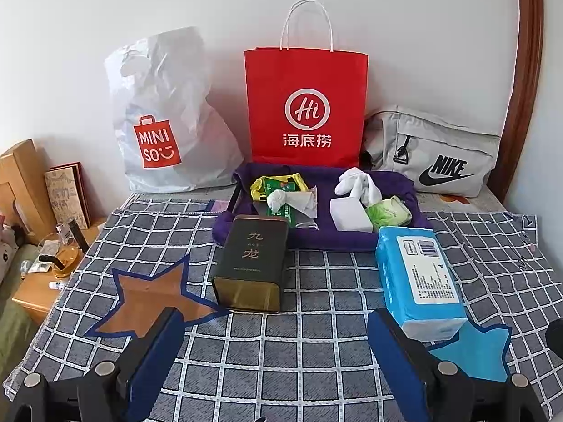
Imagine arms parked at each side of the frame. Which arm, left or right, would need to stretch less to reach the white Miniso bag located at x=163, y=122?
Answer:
left
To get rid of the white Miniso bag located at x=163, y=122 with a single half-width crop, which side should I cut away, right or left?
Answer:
left
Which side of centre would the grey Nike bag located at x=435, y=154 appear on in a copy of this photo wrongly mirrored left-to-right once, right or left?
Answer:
left
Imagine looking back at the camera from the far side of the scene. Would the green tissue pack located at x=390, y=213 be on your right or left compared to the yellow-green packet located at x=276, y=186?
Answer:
left
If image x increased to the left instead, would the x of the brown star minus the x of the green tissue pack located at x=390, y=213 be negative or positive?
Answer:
positive
